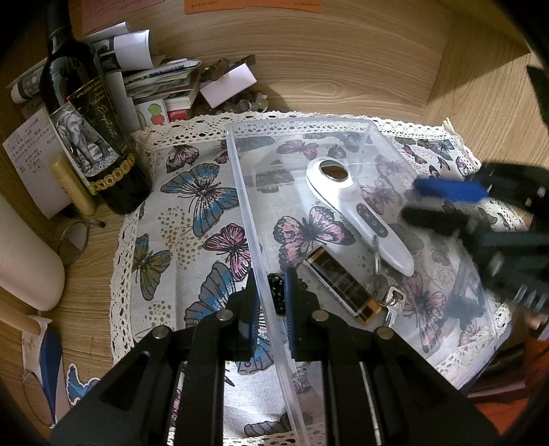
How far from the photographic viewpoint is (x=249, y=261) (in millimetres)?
182

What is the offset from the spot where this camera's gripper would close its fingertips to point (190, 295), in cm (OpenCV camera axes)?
(-7.0, 2.7, 2.9)

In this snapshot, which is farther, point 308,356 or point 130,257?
point 130,257

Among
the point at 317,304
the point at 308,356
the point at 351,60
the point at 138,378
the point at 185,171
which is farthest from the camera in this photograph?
the point at 351,60

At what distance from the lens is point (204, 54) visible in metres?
0.236

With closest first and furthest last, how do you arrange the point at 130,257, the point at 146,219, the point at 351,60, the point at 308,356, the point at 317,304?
the point at 308,356 < the point at 317,304 < the point at 130,257 < the point at 146,219 < the point at 351,60

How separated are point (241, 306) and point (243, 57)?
1.130 ft

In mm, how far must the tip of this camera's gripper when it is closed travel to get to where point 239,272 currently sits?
54

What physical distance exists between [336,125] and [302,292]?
0.173 m

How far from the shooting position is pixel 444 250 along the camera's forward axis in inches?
7.67

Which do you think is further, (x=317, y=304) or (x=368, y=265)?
(x=368, y=265)

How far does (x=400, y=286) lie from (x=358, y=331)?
133 mm

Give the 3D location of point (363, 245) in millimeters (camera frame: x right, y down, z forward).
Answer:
(88, 24, 196)

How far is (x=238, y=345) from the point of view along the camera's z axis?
6.6cm

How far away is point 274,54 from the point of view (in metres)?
0.261

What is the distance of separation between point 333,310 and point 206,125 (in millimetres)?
250

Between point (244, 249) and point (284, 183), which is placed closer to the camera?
point (244, 249)

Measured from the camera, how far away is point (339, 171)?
19.9 cm

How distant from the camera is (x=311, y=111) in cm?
36.4

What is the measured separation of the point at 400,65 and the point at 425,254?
0.380 meters

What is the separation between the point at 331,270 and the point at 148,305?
0.161 metres

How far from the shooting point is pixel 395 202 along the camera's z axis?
23.3 centimetres

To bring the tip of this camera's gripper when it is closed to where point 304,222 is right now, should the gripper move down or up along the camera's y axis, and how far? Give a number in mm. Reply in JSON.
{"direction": "up", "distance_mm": 34}

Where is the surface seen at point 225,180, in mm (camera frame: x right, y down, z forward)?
(-55, -46, 232)

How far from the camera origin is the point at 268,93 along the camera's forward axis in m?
0.320

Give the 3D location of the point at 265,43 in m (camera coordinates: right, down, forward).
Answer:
(-0.015, -0.279, 0.243)

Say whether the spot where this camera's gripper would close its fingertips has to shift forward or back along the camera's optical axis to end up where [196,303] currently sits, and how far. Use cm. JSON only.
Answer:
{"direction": "forward", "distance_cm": 2.6}
